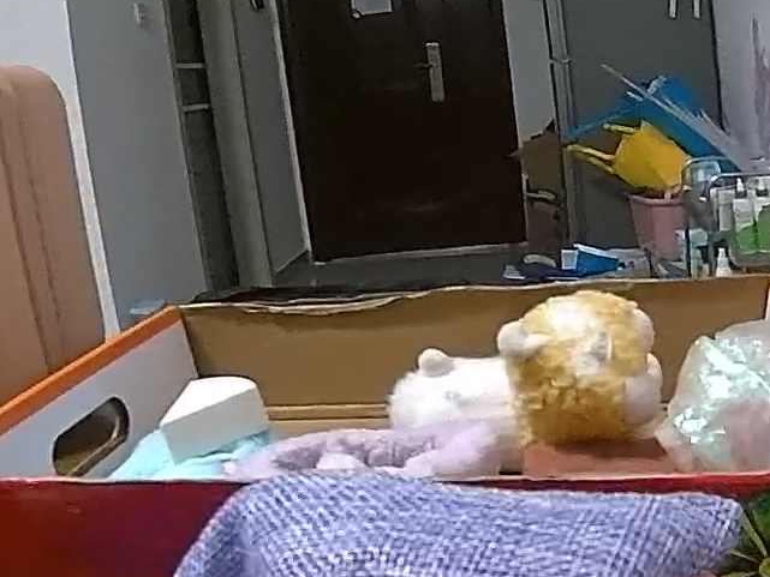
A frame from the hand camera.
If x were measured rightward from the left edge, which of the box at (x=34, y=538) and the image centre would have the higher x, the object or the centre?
The centre.
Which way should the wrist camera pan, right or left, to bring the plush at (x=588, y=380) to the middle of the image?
Right.
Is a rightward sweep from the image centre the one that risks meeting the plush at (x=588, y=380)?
Yes.
